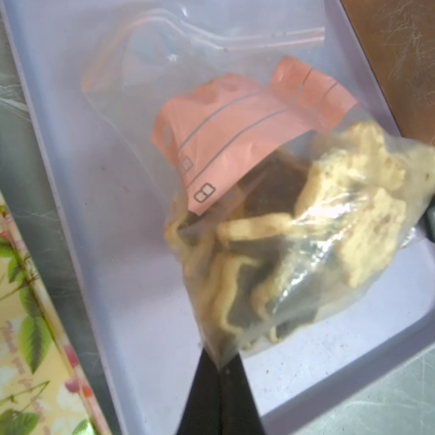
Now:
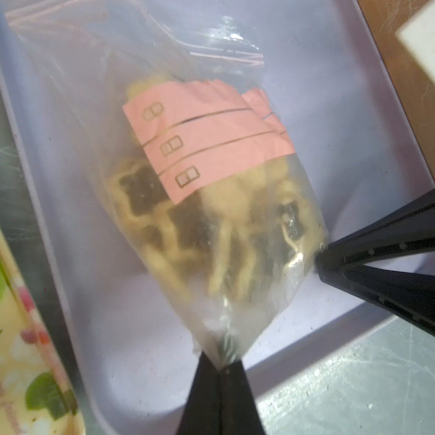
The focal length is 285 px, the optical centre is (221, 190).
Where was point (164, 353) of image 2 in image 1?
hidden
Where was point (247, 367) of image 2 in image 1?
[267, 411]
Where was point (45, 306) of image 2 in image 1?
[85, 357]
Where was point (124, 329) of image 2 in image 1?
[155, 377]
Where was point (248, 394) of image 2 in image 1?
on the gripper
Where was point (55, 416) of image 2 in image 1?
out of view
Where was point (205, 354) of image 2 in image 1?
on the gripper
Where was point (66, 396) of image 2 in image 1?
out of view
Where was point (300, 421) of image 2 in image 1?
out of view
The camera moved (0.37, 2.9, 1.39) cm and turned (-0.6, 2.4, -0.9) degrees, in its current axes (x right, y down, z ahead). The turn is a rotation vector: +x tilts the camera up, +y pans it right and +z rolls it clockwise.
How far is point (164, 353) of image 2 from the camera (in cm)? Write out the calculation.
Match in image 1: hidden, so can't triangulate
Depth by eye ≈ 14.2 cm
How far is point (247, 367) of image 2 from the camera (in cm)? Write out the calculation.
Match in image 1: (267, 411)
Lens distortion: small, but non-square pixels can throw off triangulation
Depth by eye ≈ 15.0 cm
